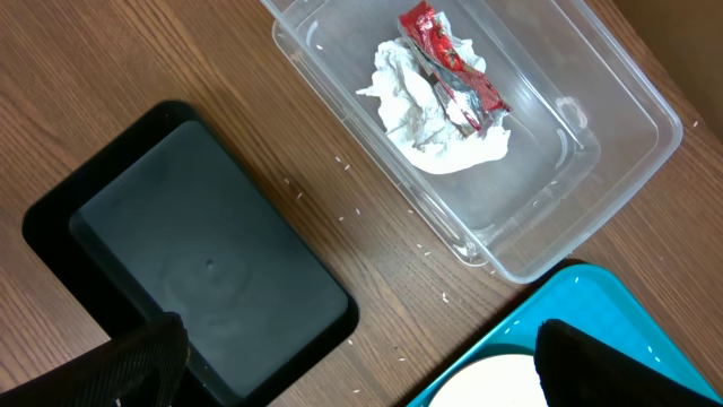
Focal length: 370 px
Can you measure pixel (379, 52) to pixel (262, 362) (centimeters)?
About 32.8 cm.
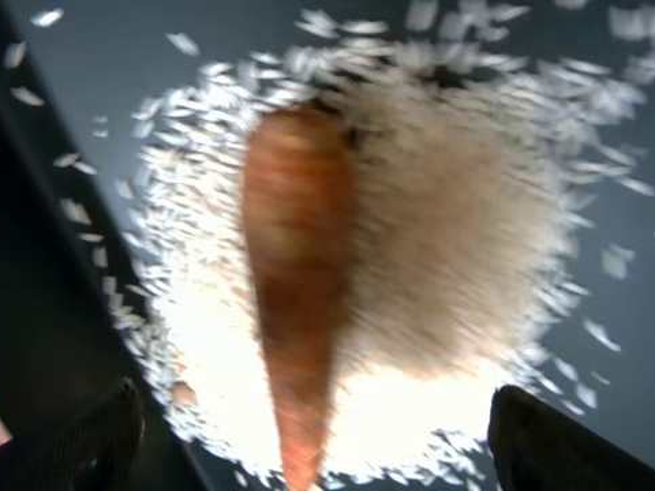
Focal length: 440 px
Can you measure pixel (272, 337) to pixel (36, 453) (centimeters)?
About 5.6 cm.
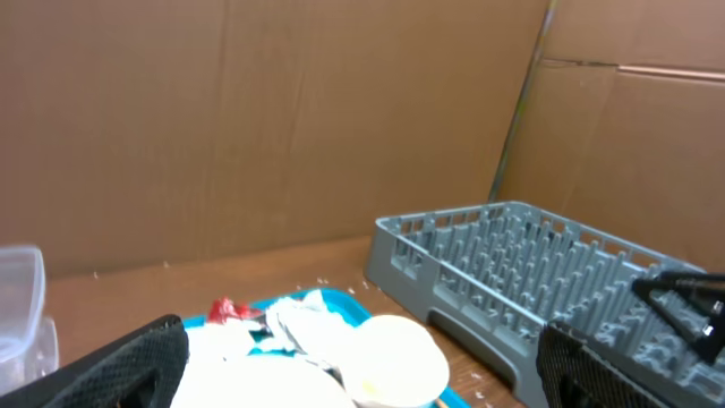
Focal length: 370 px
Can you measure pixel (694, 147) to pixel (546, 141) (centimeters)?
About 31.6 cm.
